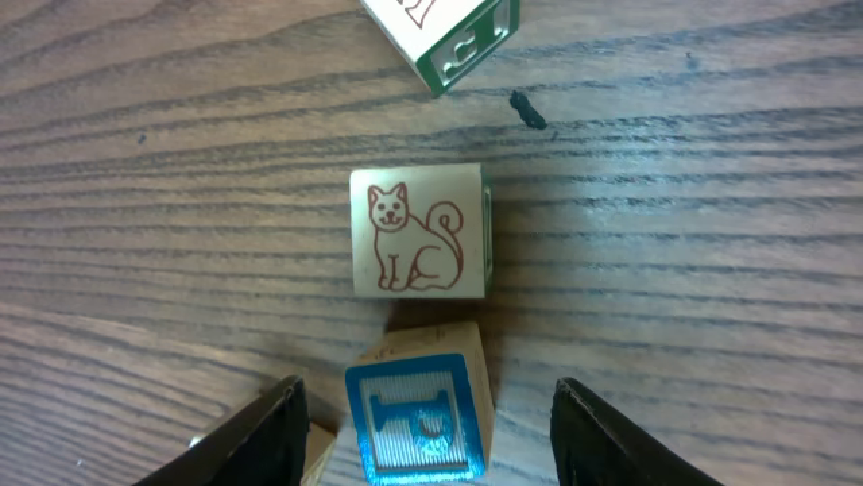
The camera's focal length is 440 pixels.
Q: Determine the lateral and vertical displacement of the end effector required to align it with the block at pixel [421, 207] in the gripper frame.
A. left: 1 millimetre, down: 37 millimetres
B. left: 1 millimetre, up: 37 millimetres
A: B
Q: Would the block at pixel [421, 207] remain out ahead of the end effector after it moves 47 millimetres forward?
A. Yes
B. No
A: B
